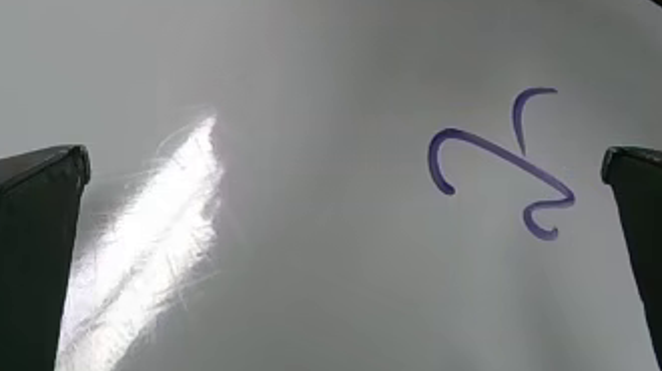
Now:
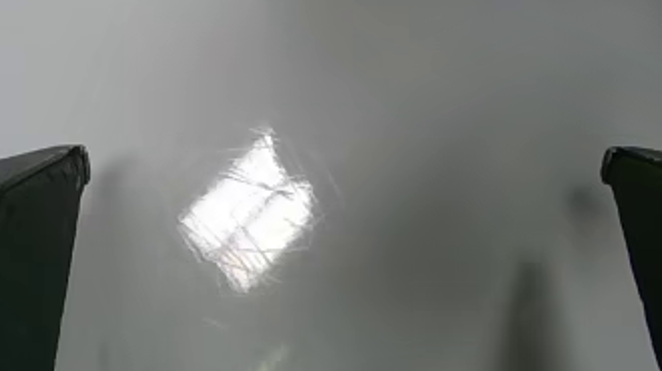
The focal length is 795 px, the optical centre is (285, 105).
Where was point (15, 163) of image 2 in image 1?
on the gripper
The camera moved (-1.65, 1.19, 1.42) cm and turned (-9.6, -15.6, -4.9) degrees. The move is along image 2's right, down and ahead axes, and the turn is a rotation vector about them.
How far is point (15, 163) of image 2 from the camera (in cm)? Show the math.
Match in image 1: it moves with the camera, so can't triangulate
Depth by eye: about 9.0 cm
